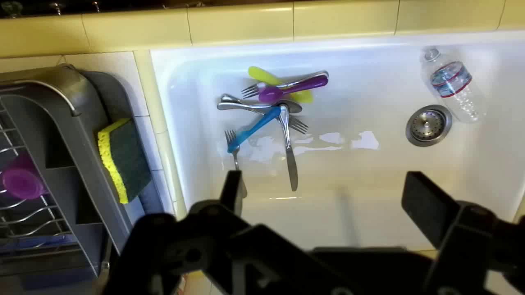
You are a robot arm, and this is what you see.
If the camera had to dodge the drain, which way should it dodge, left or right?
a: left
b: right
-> a: left
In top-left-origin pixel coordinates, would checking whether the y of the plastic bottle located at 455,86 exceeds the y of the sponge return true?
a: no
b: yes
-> a: no
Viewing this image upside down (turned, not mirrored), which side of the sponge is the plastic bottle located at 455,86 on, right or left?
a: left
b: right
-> a: left
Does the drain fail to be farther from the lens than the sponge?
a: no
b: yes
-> a: no
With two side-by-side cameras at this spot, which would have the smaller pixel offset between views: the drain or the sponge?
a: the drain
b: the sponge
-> a: the drain
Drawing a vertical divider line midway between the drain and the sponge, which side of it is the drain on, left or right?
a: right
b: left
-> a: right
